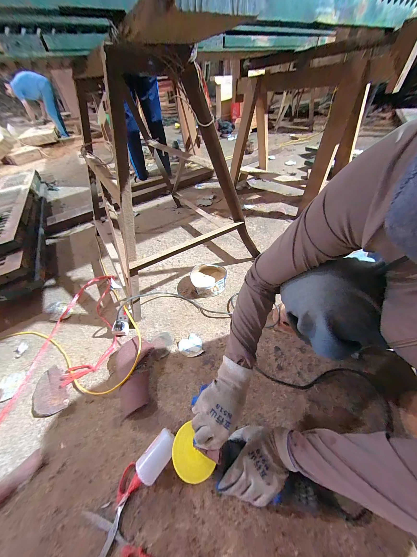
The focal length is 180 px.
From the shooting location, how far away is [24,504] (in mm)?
393

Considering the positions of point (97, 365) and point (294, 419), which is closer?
point (294, 419)

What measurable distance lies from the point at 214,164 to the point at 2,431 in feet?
3.177

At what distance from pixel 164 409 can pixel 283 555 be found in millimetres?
341

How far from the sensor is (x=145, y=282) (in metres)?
0.826

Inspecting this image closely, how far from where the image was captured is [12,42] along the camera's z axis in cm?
44.9

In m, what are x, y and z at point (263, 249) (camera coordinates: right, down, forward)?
(0.281, -0.148, 0.911)

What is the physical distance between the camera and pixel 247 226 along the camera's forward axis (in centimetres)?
108.1

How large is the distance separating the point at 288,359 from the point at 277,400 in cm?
12.2

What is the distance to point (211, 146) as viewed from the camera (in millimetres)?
514

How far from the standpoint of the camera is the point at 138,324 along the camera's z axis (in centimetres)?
68.0

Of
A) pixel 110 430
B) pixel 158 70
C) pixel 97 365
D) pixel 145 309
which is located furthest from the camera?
pixel 145 309

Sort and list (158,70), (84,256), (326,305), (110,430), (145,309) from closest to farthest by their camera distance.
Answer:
(326,305) → (158,70) → (110,430) → (145,309) → (84,256)

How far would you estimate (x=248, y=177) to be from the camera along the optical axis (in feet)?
4.899

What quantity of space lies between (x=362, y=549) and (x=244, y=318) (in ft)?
1.508

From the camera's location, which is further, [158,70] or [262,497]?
[158,70]

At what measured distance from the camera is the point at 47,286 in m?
0.837

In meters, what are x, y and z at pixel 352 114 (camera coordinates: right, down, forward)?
(0.663, -0.756, 0.821)

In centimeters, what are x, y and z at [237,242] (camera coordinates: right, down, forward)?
(15.5, -19.3, 96.4)

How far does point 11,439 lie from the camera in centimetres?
47.3

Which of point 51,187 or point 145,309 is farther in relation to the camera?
point 51,187

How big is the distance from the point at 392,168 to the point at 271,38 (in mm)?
1233

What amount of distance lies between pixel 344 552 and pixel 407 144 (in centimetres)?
63.9
